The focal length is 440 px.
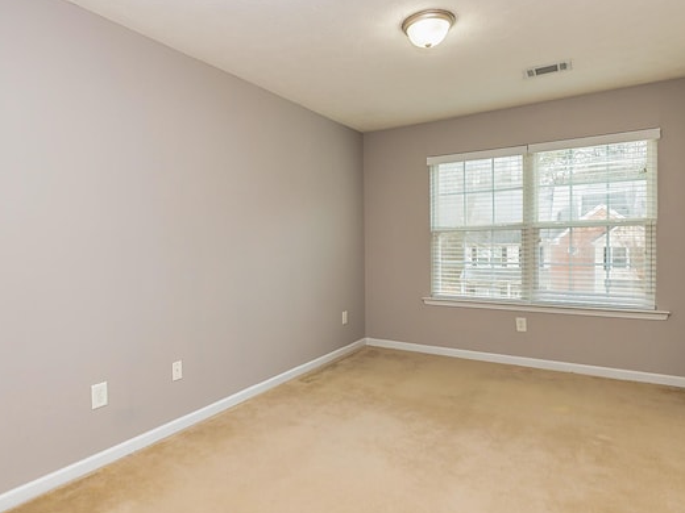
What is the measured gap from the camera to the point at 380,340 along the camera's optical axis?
4.88 metres

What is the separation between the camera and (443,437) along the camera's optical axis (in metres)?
2.62

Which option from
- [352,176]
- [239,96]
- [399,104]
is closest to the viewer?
[239,96]

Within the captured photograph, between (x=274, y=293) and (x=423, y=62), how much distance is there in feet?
6.77

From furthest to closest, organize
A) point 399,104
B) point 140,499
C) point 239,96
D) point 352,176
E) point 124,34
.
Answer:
point 352,176 > point 399,104 > point 239,96 > point 124,34 > point 140,499

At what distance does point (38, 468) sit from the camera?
2.07 metres

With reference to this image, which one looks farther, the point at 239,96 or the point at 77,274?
the point at 239,96

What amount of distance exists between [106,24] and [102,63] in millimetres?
220

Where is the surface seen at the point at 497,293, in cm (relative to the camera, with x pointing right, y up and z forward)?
(150, -37, 426)

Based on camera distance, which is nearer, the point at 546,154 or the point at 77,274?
the point at 77,274

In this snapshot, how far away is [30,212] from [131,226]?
515 mm

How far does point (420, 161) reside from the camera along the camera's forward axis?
180 inches

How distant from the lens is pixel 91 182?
7.61 ft

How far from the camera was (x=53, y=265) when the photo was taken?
2.15m

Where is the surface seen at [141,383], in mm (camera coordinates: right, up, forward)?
(-1183, -750, 2570)

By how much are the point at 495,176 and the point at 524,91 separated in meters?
0.84

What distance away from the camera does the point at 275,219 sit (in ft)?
11.8

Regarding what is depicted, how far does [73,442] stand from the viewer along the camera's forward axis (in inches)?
87.2

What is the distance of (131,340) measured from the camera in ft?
8.24

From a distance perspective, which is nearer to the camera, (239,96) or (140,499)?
(140,499)

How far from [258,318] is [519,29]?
2623 millimetres

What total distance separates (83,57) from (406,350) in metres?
3.75

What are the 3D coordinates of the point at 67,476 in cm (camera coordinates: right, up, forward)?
(-137, -110, 217)
